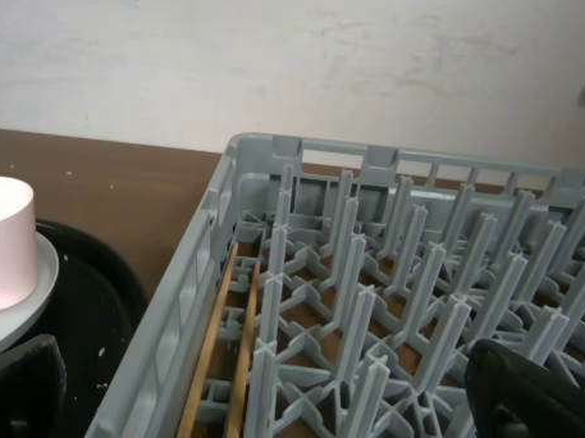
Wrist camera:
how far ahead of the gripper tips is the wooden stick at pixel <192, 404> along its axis Close to 0.103 m.
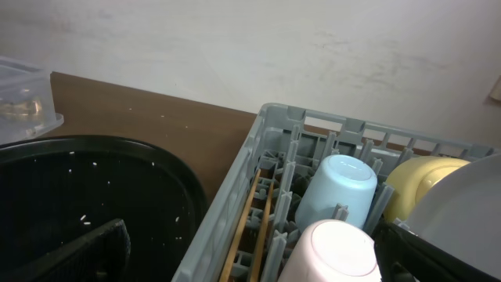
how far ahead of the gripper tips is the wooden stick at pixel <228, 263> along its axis Close to 0.104 m.
